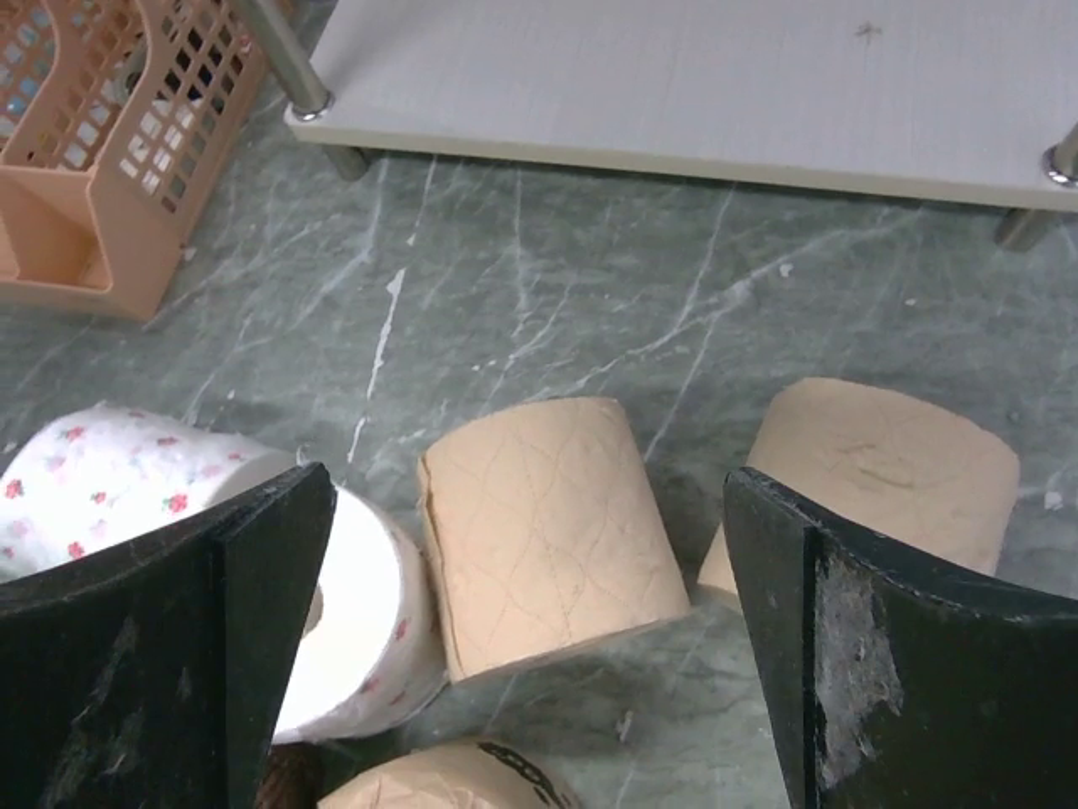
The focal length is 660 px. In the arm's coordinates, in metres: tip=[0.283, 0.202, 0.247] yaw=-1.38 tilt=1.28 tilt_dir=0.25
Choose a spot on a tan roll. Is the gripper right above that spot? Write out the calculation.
Tan roll: pixel (548, 531)
Where the gripper would land: (605, 565)
Offset right in the image ~ -0.023 m
Offset up in the image ~ 0.014 m
Image right, in the arm's axes = (cos(yaw), sin(yaw)) = (cos(-1.38), sin(-1.38)) = (0.190, -0.982)
Image up, in the arm's axes = (-sin(yaw), cos(yaw)) = (0.982, 0.190)
Move = offset right * image right + offset up * image up = -0.023 * (0.190, -0.982) + 0.014 * (0.982, 0.190) = (0.009, 0.025) m
New position = tip + move = (0.283, 0.202) + (0.009, 0.025) = (0.292, 0.227) m
Length of the move = sqrt(0.009**2 + 0.025**2) = 0.027 m
Lined up (within 0.02 m)? 0.027 >= 0.02, so no
